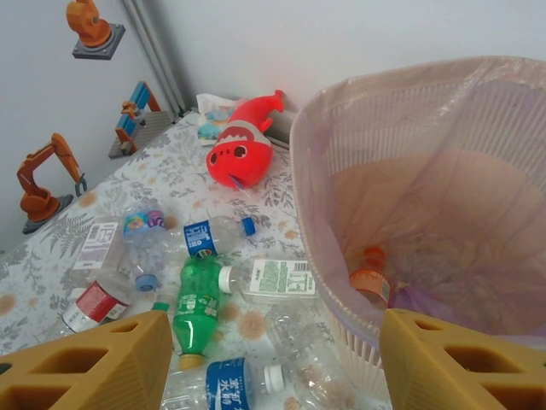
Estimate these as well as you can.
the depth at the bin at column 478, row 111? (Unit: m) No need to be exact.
0.33 m or so.
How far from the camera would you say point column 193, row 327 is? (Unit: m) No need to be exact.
I'd say 0.45 m.
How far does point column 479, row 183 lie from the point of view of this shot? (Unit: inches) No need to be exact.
It's 15 in away.
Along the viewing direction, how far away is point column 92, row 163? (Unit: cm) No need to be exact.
About 79 cm from the camera.
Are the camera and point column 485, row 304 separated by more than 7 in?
yes
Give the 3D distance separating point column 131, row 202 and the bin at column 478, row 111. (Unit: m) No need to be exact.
That's roughly 0.62 m.
